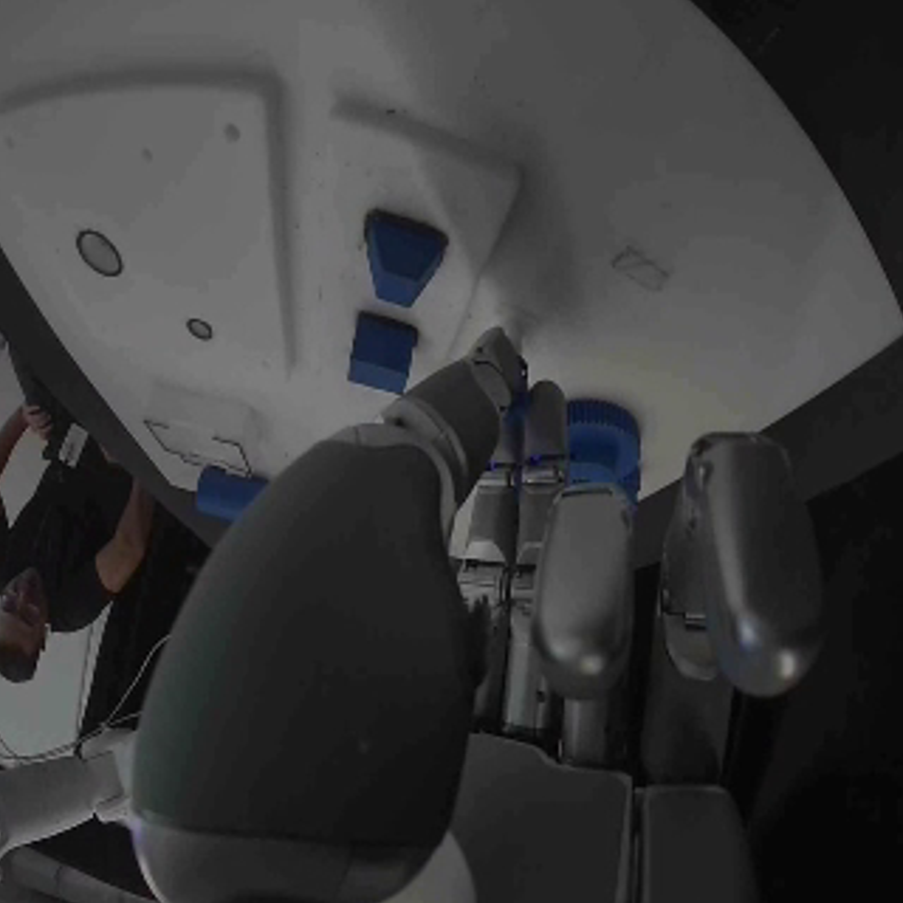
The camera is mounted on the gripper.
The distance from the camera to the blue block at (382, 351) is 5.0 in.
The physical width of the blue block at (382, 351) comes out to 0.8 in.
